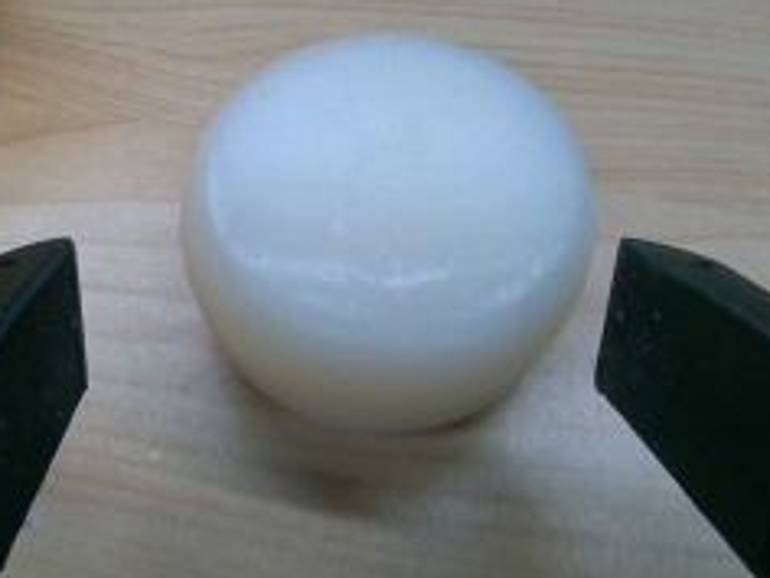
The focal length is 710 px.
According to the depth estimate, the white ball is 4.2 inches from the camera.
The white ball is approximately 2.4 inches in width.
